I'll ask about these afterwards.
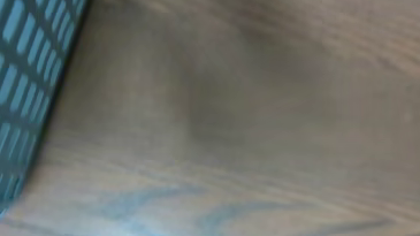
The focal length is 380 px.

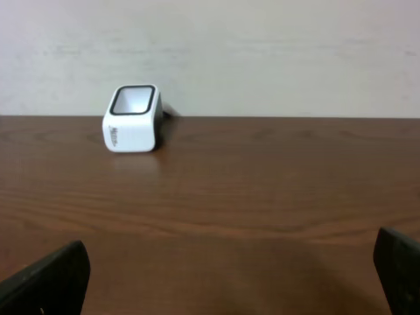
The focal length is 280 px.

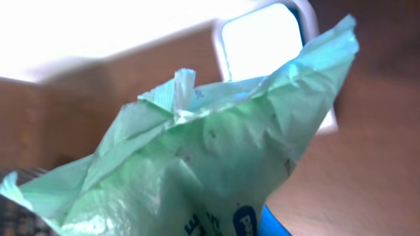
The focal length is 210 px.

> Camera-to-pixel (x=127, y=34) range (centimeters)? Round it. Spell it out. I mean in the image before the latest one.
fifty-four centimetres
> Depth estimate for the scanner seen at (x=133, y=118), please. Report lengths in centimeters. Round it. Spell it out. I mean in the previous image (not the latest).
forty-seven centimetres
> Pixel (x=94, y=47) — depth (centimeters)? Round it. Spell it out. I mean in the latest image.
forty-one centimetres
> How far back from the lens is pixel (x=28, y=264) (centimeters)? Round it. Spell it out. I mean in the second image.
thirty-one centimetres
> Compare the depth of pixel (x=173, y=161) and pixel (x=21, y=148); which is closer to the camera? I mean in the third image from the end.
pixel (x=21, y=148)
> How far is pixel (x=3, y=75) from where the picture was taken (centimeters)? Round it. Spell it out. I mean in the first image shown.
twenty-five centimetres
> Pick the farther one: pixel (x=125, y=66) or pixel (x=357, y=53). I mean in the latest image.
pixel (x=125, y=66)
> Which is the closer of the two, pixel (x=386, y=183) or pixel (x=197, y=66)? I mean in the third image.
pixel (x=386, y=183)
